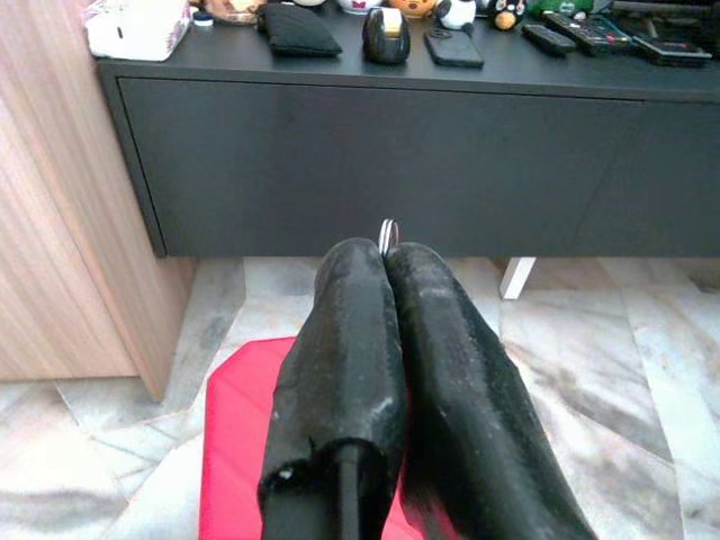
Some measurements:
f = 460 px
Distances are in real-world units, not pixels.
Tell me how far it is between the spot at pixel (26, 177) and the spot at pixel (82, 281). Reply in plain English.
Answer:
Somewhere around 17.3cm.
What's the range from the camera to the spot at pixel (261, 288)? Reply in plain English.
Answer:
It's roughly 111.9cm from the lens.
Farther one, the spot at pixel (35, 125) or the spot at pixel (259, 309)? Reply in plain English.
Answer:
The spot at pixel (259, 309) is more distant.
The spot at pixel (140, 218) is further than the spot at pixel (82, 281) by how much? Reply in plain English.
Answer:
12.7cm behind.
Depth of the spot at pixel (26, 177) from the viewer? Reply in plain English.
Answer:
It's roughly 51.6cm from the lens.
